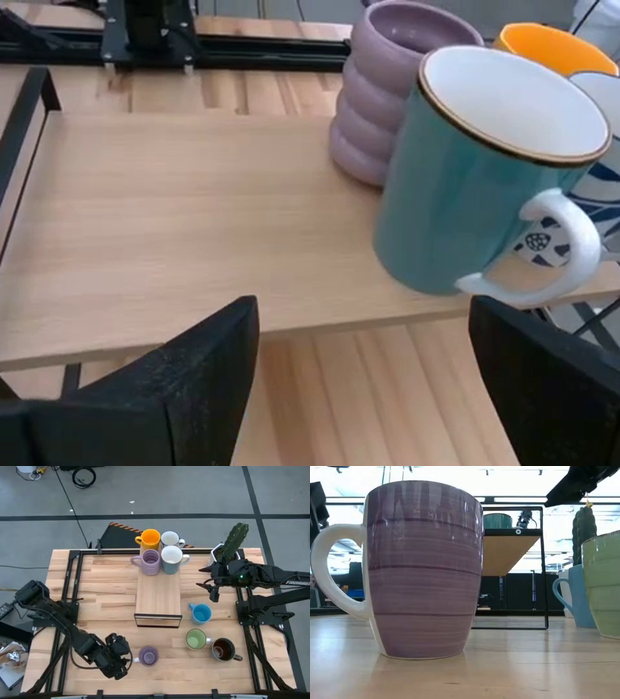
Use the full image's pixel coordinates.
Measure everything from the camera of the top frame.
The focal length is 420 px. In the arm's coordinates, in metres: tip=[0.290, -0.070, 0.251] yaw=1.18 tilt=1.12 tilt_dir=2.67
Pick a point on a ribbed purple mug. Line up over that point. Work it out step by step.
Ribbed purple mug: at (381, 91)
Going straight down, the gripper lands at: (304, 455)
Gap right in the image ≈ 0.027 m
Gap up in the image ≈ 0.185 m
Image right, in the arm's axes = (cos(yaw), sin(yaw)) = (cos(1.18), sin(1.18)) = (0.381, 0.925)
Image up, in the arm's axes = (-sin(yaw), cos(yaw)) = (-0.925, 0.381)
Move = gap right × image right + gap up × image up = 0.027 × (0.381, 0.925) + 0.185 × (-0.925, 0.381) = (-0.161, 0.095) m
New position = tip + move = (0.290, -0.070) + (-0.161, 0.095) = (0.129, 0.025) m
Distance to move = √((-0.161)² + 0.095²) = 0.187 m
Lined up already (within 0.02 m)? 0.187 ≥ 0.02, so no
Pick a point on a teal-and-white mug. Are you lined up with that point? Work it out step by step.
Teal-and-white mug: at (470, 183)
Going straight down, the gripper lands at: (304, 455)
Gap right in the image ≈ 0.058 m
Gap up in the image ≈ 0.090 m
Image right, in the arm's axes = (cos(yaw), sin(yaw)) = (cos(1.18), sin(1.18)) = (0.381, 0.925)
Image up, in the arm's axes = (-sin(yaw), cos(yaw)) = (-0.925, 0.381)
Move = gap right × image right + gap up × image up = 0.058 × (0.381, 0.925) + 0.090 × (-0.925, 0.381) = (-0.061, 0.088) m
New position = tip + move = (0.290, -0.070) + (-0.061, 0.088) = (0.229, 0.018) m
Distance to move = √((-0.061)² + 0.088²) = 0.107 m
Lined up (within 0.02 m)? 0.107 ≥ 0.02, so no
